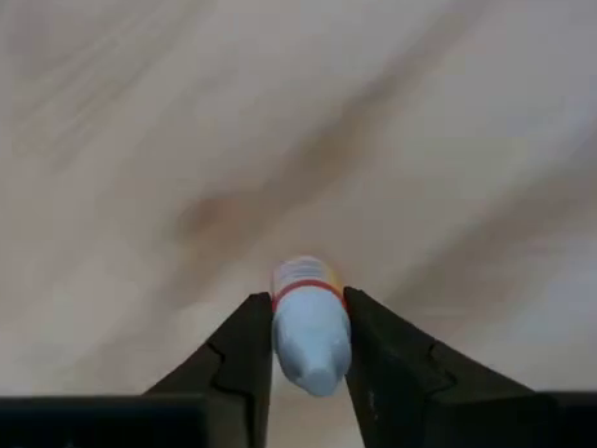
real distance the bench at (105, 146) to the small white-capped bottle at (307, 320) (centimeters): 9.3
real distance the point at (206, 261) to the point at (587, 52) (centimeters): 12.2
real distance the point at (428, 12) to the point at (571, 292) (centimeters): 9.1
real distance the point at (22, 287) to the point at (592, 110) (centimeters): 19.1
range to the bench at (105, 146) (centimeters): 13.2
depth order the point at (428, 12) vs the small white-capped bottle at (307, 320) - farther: point at (428, 12)
